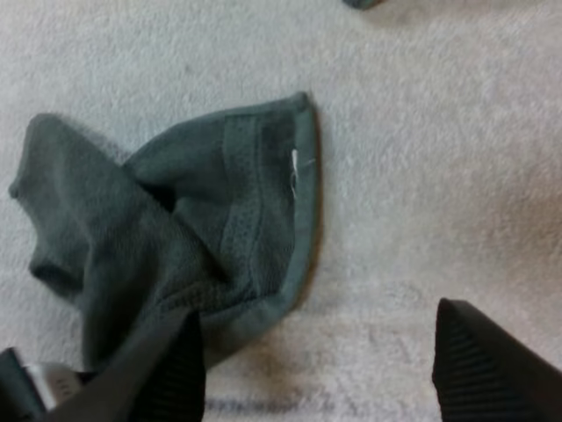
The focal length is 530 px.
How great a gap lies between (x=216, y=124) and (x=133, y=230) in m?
0.094

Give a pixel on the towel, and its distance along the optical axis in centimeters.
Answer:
(203, 229), 37.3 centimeters

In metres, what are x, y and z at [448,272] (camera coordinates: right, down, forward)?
(0.095, 0.031, 0.318)

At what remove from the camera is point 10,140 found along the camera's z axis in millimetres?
460

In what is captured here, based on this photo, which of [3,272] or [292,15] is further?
[3,272]

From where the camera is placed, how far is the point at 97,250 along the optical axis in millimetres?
375

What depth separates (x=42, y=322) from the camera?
1.397 feet

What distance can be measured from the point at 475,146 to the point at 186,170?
0.192 meters

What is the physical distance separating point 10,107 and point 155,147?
16.4 cm

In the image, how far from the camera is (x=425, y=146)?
0.331 metres

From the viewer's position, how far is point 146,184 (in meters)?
0.390

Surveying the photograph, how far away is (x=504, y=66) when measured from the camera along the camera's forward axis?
32.0 cm

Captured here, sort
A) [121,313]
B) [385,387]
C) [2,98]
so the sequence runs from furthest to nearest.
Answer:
[2,98]
[121,313]
[385,387]

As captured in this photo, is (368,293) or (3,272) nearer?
(368,293)

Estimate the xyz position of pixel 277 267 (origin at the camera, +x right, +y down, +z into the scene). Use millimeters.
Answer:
(-6, 32, 354)

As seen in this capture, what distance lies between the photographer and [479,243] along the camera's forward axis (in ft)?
1.028

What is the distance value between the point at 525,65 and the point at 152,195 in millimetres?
258

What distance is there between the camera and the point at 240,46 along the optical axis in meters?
0.387
